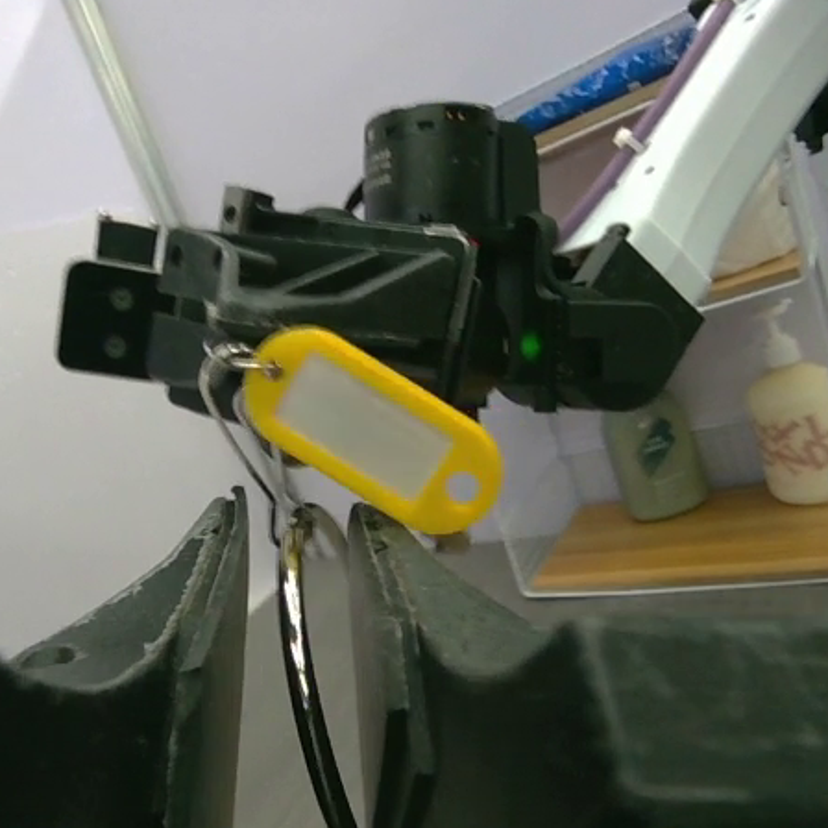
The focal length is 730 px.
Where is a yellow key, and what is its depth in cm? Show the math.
Position in the image: (339, 409)
Edges: (273, 371), (493, 503)
Span in the image = sqrt((493 - 273)^2 + (503 - 371)^2) = 257 px
Actual span ≈ 5.1 cm
Distance from the camera = focal length * actual span / span in the image = 730 * 5.1 / 257 = 14.5 cm
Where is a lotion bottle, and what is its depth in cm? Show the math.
Position in the image: (793, 398)
Edges: (768, 308), (817, 503)
Span in the image = sqrt((817 - 768)^2 + (503 - 308)^2) = 201 px
Actual span ≈ 18.7 cm
Distance from the camera = focal length * actual span / span in the image = 730 * 18.7 / 201 = 67.9 cm
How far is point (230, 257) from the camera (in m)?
0.189
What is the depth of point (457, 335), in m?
0.194
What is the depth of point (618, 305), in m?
0.282
